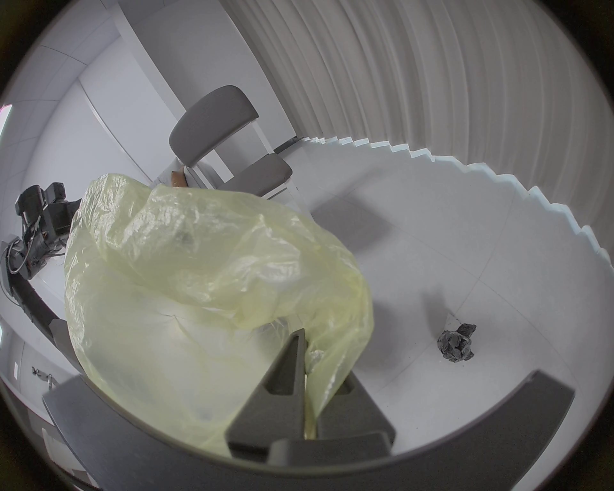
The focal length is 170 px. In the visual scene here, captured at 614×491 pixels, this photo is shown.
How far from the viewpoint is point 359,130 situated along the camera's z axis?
131.0cm

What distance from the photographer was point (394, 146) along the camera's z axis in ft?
3.629

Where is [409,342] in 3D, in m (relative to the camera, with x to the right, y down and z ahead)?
(0.316, 0.296, 0.416)

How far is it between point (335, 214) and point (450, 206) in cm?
59.4

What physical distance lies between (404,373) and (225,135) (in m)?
1.063

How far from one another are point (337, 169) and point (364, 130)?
0.524 meters

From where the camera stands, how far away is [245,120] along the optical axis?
1.825 ft

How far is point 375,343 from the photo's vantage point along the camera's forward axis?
1.512ft

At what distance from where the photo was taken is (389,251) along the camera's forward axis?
63.5 cm

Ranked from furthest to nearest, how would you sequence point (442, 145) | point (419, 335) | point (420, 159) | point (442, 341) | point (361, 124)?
point (361, 124)
point (420, 159)
point (442, 145)
point (419, 335)
point (442, 341)

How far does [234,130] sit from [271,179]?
38.6 cm

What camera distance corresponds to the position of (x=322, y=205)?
1008mm

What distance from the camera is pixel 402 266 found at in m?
0.574

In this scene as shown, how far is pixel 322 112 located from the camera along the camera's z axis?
4.696ft

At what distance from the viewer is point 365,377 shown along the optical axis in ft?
1.337

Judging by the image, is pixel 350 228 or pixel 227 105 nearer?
pixel 227 105

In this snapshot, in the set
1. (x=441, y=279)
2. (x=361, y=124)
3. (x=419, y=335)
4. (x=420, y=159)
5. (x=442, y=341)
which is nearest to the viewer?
(x=442, y=341)

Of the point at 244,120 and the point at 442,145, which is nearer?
the point at 244,120

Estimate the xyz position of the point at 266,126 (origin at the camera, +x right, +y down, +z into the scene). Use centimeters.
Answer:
(-56.2, -164.7, 196.0)

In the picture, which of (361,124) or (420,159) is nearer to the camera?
(420,159)

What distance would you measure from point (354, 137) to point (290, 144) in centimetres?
120.3

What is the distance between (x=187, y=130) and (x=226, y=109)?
187mm

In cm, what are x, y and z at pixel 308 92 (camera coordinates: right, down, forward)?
(1.6, -155.9, 130.8)
